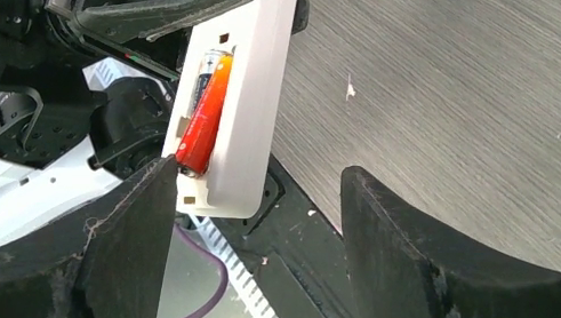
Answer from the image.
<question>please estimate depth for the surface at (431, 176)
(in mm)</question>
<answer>Approximately 391 millimetres.</answer>
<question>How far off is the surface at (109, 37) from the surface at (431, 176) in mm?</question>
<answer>Approximately 275 millimetres.</answer>
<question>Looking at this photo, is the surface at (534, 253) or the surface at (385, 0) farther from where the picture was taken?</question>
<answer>The surface at (385, 0).</answer>
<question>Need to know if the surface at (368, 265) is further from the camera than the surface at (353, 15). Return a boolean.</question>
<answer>False</answer>
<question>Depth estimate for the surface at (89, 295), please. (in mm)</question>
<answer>Approximately 78 millimetres.</answer>
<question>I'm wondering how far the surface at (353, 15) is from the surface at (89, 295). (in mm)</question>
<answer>Approximately 399 millimetres.</answer>
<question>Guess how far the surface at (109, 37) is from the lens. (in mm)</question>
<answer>Approximately 204 millimetres.</answer>
